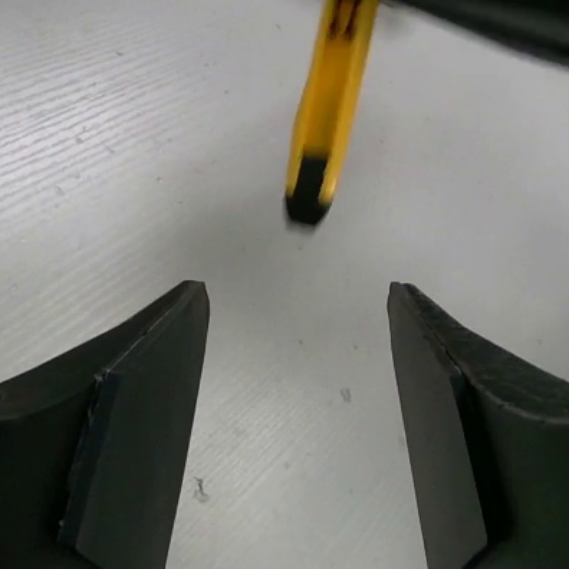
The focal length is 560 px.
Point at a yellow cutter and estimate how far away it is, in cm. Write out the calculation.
Position in the image: (322, 130)
Edge pixels: (303, 95), (355, 107)
Size in the image = sqrt((355 - 303)**2 + (107 - 95)**2) = 53 px
True size ~ 1.4 cm
Distance from the camera = focal length * true size / size in the image = 560 * 1.4 / 53 = 14.8 cm
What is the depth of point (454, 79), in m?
0.415
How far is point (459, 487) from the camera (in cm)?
7.8
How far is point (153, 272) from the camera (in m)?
0.255
